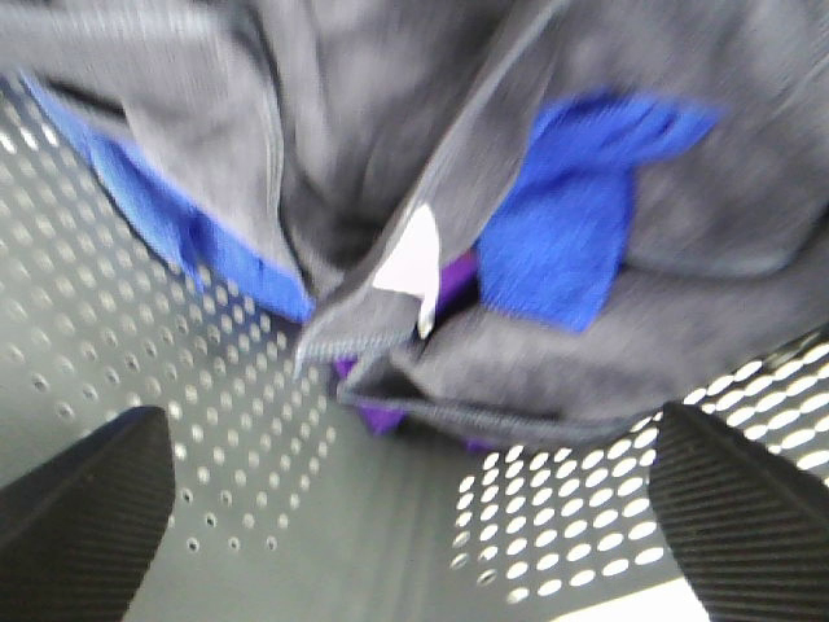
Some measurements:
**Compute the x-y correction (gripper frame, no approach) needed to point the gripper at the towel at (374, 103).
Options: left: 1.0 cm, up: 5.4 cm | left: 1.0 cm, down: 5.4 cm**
left: 1.0 cm, up: 5.4 cm

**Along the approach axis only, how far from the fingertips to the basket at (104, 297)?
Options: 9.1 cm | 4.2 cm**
9.1 cm

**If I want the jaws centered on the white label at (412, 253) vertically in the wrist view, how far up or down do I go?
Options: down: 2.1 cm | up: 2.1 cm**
up: 2.1 cm

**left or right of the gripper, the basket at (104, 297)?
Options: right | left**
left

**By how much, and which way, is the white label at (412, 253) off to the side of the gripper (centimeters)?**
Right: 0.1 cm.

